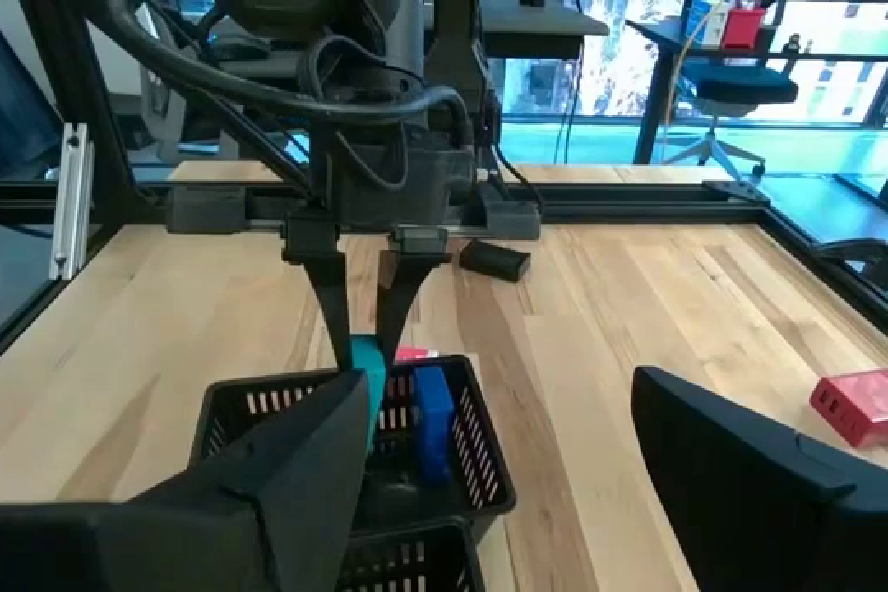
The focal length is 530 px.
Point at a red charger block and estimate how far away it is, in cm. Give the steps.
Position in the image: (875, 410)
Endpoints: (870, 372), (879, 442)
Size in pixels = √((879 − 870)² + (442 − 372)²) = 71 px
True size ≈ 5.0 cm
Distance = focal length × true size / size in pixels = 530 × 5.0 / 71 = 37.3 cm
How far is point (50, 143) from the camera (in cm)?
262.9
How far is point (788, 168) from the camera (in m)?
3.094
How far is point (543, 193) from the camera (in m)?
0.623
